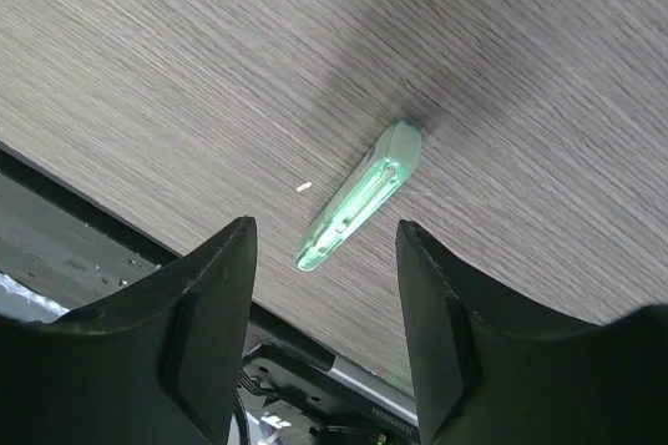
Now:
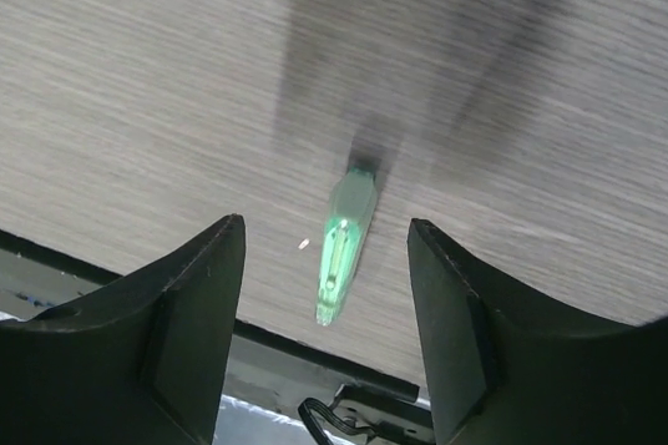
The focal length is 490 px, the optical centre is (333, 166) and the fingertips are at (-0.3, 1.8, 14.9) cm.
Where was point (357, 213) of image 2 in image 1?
[408, 157]
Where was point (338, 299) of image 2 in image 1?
[334, 246]
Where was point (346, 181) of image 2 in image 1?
[400, 130]
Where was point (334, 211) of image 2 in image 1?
[387, 153]
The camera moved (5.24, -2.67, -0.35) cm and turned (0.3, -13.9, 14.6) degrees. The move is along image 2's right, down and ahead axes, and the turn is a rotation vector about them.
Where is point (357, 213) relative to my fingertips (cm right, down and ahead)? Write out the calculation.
In image 1: (408, 157)
Lens distortion: small
Corrected for the turn = (408, 157) rotated by (-0.3, 13.9, -14.6) degrees = (531, 123)
Disparity in x = 531 − 357 = 174 px
Pixels from centre = 531 − 333 = 198 px
Depth = (focal length × move right − pixels from centre × move ahead) / disparity = (490 × 5.24 − 198 × (-0.35)) / 174 = (2567.6 − (-69.3)) / 174 = 2636.9 / 174 = 15.2 cm
Right of the camera = (x − centre x) × depth / focal length = (357 − 333) × 15.2 / 490 = 0.7 cm
Down from the camera = (y − centre y) × depth / focal length = (213 − 166) × 15.2 / 490 = 1.5 cm
Offset = (right, down, depth) − fingertips = (0.7, 1.5, 15.2) − (-0.3, 1.8, 14.9) = (1.0, -0.3, 0.3) cm
Between the fingers? yes
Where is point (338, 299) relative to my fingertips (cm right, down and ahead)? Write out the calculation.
In image 1: (334, 246)
Lens distortion: small
Corrected for the turn = (334, 246) rotated by (-0.3, 13.9, -14.6) degrees = (476, 233)
Disparity in x = 476 − 338 = 138 px
Pixels from centre = 476 − 333 = 143 px
Depth = (focal length × move right − pixels from centre × move ahead) / disparity = (490 × 5.24 − 143 × (-0.35)) / 138 = (2567.6 − (-50.05)) / 138 = 2617.65 / 138 = 19.0 cm
Right of the camera = (x − centre x) × depth / focal length = (338 − 333) × 19.0 / 490 = 0.2 cm
Down from the camera = (y − centre y) × depth / focal length = (299 − 166) × 19.0 / 490 = 5.2 cm
Offset = (right, down, depth) − fingertips = (0.2, 5.2, 19.0) − (-0.3, 1.8, 14.9) = (0.5, 3.4, 4.1) cm
Between the fingers? no
